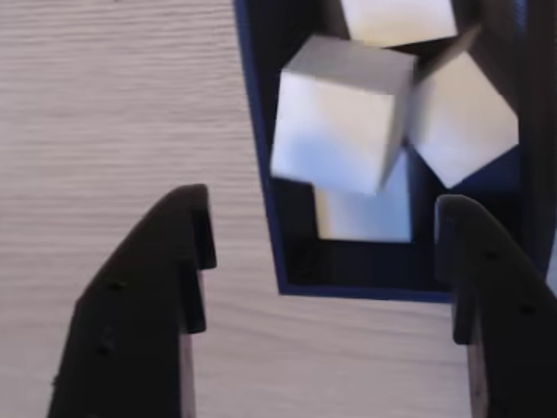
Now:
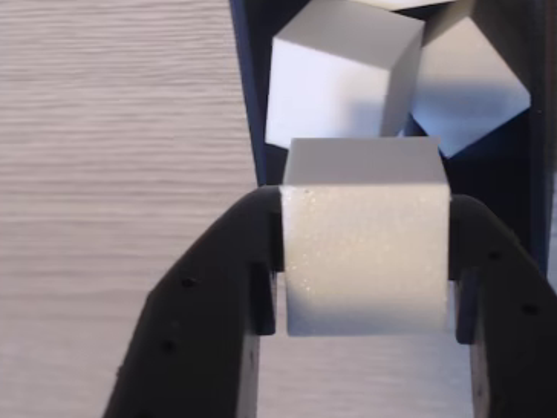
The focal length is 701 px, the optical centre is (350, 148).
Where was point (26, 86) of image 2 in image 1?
[67, 122]
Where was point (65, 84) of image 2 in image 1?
[102, 121]
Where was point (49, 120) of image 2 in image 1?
[88, 154]
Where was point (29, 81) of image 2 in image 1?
[70, 118]
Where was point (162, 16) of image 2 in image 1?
[191, 59]
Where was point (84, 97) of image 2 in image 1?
[120, 133]
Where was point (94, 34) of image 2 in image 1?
[129, 75]
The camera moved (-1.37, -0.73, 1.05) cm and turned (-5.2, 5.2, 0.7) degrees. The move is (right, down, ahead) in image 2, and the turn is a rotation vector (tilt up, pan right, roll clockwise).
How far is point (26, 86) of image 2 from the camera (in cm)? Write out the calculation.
In image 1: (67, 122)
Lens distortion: too large to triangulate
Estimated depth ≈ 18.5 cm
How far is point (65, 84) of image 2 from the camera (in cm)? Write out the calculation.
In image 1: (102, 121)
Lens distortion: too large to triangulate
Estimated depth ≈ 18.3 cm
